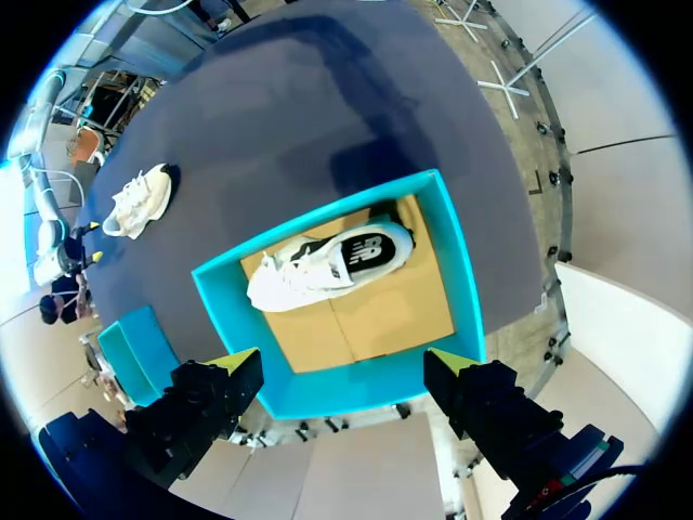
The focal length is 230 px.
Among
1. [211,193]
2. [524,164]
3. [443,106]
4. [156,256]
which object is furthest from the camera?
[524,164]

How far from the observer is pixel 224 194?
413 mm

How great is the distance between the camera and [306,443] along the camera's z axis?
135.9 cm

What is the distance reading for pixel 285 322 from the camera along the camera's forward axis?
1.463ft

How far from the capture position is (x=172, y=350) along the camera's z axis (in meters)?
0.530

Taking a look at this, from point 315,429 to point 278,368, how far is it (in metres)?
1.505

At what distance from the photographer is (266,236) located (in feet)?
0.899

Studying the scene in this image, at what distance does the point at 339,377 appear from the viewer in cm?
41.3

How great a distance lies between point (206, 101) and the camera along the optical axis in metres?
0.373

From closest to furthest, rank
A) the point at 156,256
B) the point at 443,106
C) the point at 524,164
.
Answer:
the point at 443,106, the point at 156,256, the point at 524,164

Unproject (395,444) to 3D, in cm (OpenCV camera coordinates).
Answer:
(30.6, 107.3, 103.8)

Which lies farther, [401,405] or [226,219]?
[401,405]

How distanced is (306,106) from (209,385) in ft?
1.507

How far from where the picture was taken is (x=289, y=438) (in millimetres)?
1504

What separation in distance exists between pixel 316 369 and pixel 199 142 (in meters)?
0.584

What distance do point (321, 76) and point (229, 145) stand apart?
239 millimetres

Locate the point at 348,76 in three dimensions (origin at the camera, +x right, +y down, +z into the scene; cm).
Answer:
(0.7, -37.2, 33.8)

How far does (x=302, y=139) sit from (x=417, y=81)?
25.8 cm

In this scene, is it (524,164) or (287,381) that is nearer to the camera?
(287,381)

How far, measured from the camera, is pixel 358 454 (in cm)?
106.0

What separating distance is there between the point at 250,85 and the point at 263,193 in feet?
0.889

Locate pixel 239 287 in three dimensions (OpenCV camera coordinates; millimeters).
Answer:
(-199, 42, 403)

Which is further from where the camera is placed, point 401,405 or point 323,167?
point 401,405
